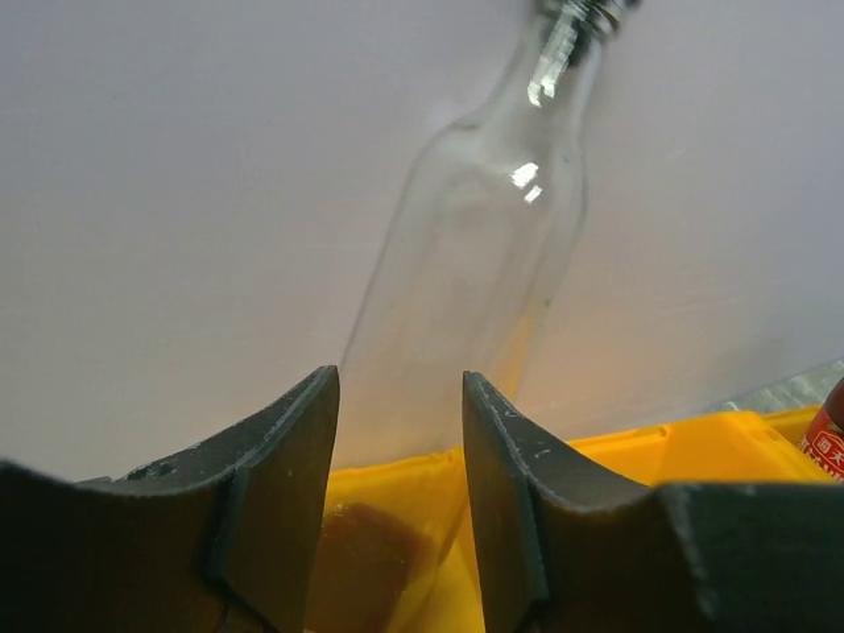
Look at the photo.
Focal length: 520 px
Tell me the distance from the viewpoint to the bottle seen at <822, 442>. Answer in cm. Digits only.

25

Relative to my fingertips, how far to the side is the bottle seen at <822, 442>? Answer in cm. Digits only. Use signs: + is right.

20

